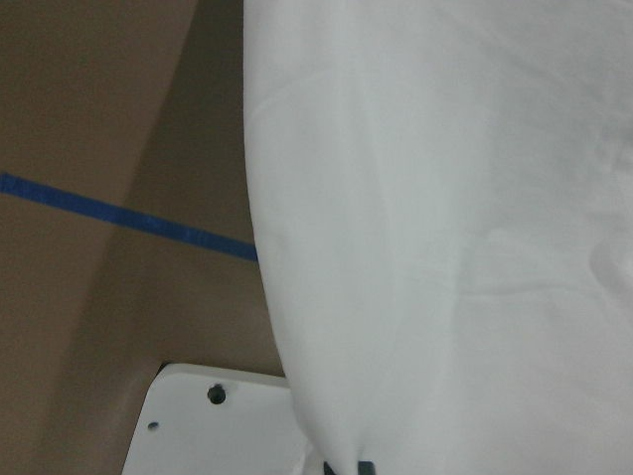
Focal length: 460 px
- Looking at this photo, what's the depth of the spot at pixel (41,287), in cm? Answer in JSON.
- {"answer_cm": 24.5}
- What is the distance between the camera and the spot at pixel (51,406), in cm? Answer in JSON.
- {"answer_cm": 26.0}
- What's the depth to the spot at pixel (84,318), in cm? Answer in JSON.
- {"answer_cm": 25.5}
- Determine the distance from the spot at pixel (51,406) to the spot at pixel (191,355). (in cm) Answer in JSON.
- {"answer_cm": 8.1}
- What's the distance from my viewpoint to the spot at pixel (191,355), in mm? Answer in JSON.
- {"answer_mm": 275}
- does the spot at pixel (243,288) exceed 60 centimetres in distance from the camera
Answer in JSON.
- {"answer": false}
